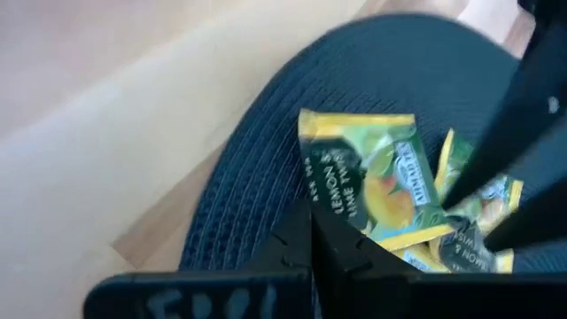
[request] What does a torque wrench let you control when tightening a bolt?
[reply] How much torque is applied
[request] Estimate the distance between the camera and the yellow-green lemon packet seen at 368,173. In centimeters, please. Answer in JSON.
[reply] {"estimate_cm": 12.6}
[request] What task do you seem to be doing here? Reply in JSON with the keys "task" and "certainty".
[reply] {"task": "picking up or placing small packets on a dark round mat", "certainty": "medium"}
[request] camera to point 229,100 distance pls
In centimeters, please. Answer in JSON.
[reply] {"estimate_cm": 11.7}
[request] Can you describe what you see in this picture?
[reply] Small yellow and green packets, one reading 'Lemon Lime Twist', lie on a dark woven round mat on a pale wooden surface, with dark gripper parts in the foreground.
